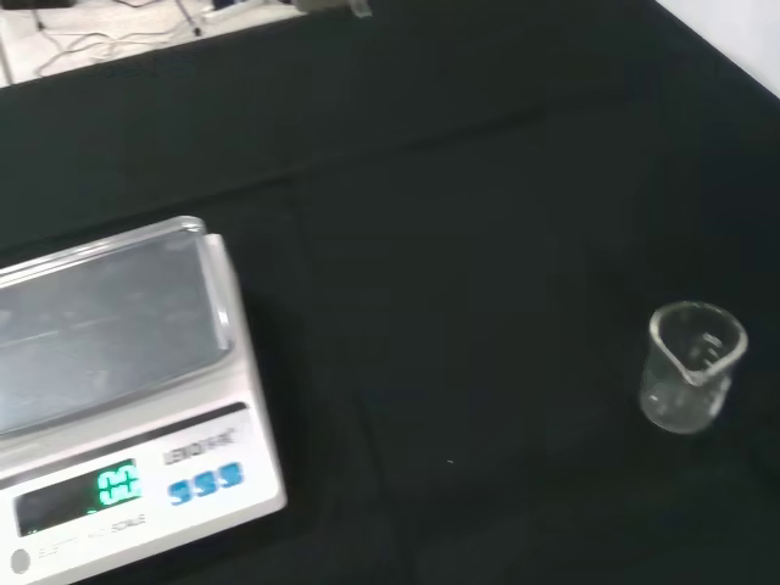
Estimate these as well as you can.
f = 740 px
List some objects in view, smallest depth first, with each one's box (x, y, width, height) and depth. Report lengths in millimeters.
white digital scale: [0, 217, 286, 368], 487 mm
clear glass beaker: [640, 301, 107, 133], 496 mm

